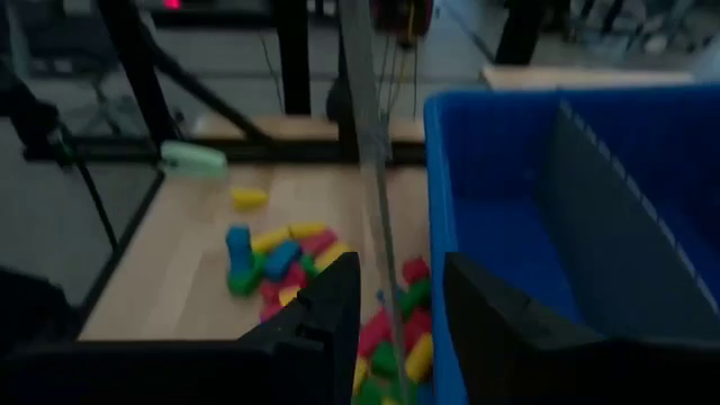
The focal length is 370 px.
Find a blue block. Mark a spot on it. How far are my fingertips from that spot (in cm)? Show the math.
Where the fingertips would meet: pixel (398, 266), depth ≈ 10.9 cm
Blue block: pixel (286, 253), depth ≈ 53.7 cm
Ahead = object depth - fingertip depth = 53.7 - 10.9 = 42.8 cm
Right of the fingertips ≈ -12.4 cm
Down from the fingertips ≈ 5.4 cm
Total distance = √(ahead² + right² + down²) = √(42.8² + (-12.4)² + 5.4²) = 44.9 cm
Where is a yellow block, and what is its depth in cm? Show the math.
Position in the image: (266, 242)
Edges: (252, 247), (290, 234)
Size in the image = √((290 - 252)² + (247 - 234)²) = 40 px
Real size ≈ 5.9 cm
Distance = focal length · real size / size in the image = 370 · 5.9 / 40 = 54.6 cm
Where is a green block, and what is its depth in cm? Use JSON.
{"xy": [384, 363], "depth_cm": 42.3}
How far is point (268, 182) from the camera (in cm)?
69.8
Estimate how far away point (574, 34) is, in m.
3.49
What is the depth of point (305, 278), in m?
0.53
